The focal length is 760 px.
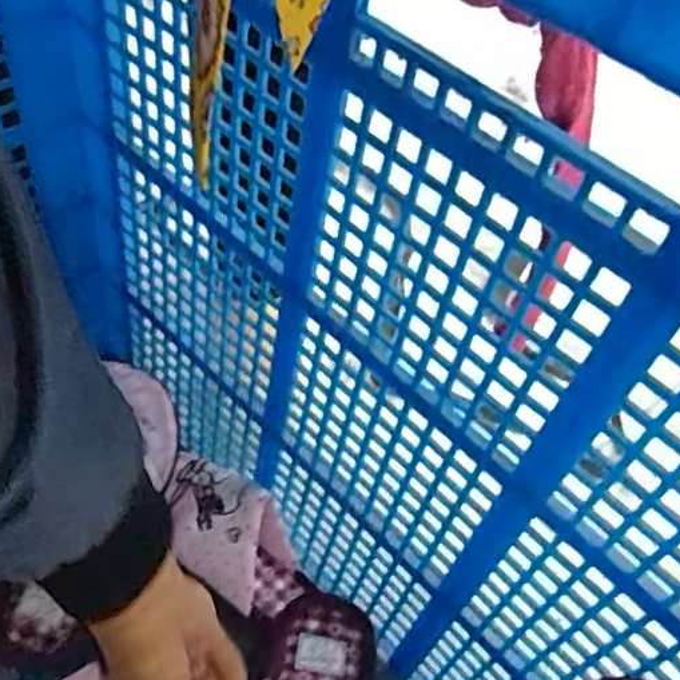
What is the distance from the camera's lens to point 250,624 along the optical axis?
55.6 centimetres

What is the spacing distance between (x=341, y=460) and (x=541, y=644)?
16.5cm

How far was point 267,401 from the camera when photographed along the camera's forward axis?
0.546m

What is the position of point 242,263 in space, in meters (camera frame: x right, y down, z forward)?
(-0.064, -0.046, 0.487)

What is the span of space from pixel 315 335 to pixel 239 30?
171mm

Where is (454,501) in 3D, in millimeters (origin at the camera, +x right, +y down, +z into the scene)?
(64, 94, 436)

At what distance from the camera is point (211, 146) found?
452 millimetres

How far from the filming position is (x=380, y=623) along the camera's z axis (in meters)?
0.568

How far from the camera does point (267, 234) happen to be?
452mm

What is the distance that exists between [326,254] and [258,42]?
10.9 cm

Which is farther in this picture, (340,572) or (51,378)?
(340,572)

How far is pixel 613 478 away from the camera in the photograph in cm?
34.0

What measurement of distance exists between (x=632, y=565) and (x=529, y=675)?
14.1 centimetres

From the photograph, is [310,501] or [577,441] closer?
[577,441]

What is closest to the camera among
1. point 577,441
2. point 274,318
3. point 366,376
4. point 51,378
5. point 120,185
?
point 51,378

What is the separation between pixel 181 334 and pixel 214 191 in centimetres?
15.7

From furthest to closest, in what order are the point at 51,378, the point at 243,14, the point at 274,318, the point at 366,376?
the point at 274,318
the point at 366,376
the point at 243,14
the point at 51,378

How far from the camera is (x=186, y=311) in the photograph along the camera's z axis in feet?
1.878

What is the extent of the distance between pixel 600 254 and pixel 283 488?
35.5 centimetres

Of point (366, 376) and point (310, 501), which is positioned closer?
point (366, 376)

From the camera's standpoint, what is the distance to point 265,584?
0.582 metres

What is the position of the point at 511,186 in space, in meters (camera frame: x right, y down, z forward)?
(0.064, -0.057, 0.313)

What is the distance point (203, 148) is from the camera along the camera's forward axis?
462 millimetres
